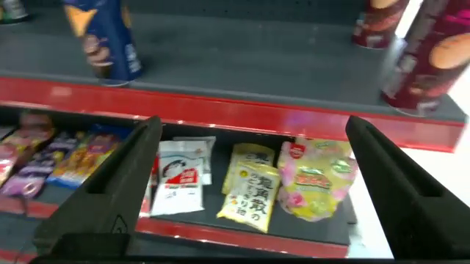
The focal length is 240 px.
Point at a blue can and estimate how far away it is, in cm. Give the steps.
Location: (98, 17)
Opposite edges: (82, 46), (130, 27)
Apparent span = √((130 − 82)² + (46 − 27)²) = 52 px
True span ≈ 5.9 cm
Distance from the camera = focal length × true span / apparent span = 240 × 5.9 / 52 = 27.2 cm
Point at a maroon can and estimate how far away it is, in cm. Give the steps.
Location: (380, 17)
Opposite edges: (360, 13), (396, 27)
Apparent span = √((396 − 360)² + (27 − 13)²) = 39 px
True span ≈ 6.1 cm
Distance from the camera = focal length × true span / apparent span = 240 × 6.1 / 39 = 37.5 cm
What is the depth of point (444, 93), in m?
0.267
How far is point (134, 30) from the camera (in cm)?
47.9
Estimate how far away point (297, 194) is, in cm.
59.6
